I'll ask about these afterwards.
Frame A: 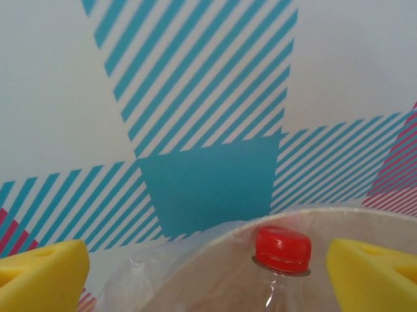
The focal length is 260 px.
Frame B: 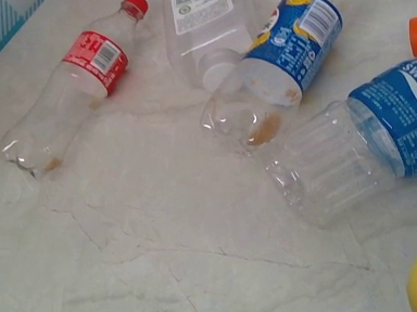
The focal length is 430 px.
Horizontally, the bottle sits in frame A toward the right.
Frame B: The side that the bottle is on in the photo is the left.
